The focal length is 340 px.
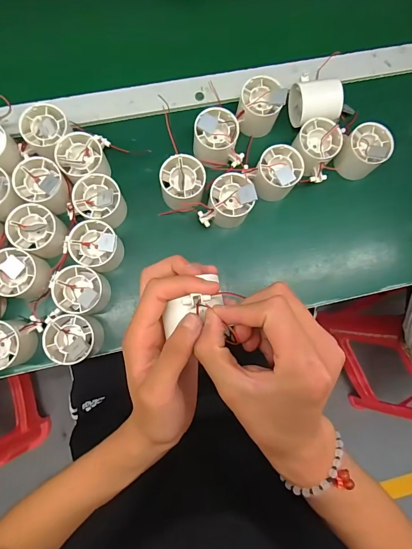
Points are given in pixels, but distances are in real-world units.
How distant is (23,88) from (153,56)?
0.363 m

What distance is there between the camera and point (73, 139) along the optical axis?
0.404 metres

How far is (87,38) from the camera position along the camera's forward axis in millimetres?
898

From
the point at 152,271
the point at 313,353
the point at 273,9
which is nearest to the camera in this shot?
the point at 313,353

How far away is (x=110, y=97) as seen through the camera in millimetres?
461

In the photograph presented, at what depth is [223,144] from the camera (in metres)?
0.425

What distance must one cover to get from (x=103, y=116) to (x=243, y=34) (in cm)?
70.1

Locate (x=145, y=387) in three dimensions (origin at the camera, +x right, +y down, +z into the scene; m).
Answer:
(-0.044, 0.081, 0.247)

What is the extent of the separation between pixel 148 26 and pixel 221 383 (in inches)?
41.03

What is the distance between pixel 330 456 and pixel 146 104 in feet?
1.488

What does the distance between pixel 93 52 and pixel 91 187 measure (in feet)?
2.418

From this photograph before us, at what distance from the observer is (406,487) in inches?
51.27

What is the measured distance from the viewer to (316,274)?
44.8 centimetres

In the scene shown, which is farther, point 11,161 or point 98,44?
point 98,44

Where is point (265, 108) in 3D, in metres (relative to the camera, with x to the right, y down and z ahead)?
(0.075, -0.209, 0.434)

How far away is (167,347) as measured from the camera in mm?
250

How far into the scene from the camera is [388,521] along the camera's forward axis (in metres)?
0.311

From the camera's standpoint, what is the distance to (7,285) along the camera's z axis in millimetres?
380

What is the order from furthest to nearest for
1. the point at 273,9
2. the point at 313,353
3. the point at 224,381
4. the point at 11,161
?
the point at 273,9 > the point at 11,161 > the point at 224,381 > the point at 313,353

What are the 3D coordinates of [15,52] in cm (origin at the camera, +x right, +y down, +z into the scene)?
(-45.1, -52.6, 81.6)

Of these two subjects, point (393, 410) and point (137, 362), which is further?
point (393, 410)

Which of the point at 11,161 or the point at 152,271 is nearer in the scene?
the point at 152,271

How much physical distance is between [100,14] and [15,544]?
3.563ft
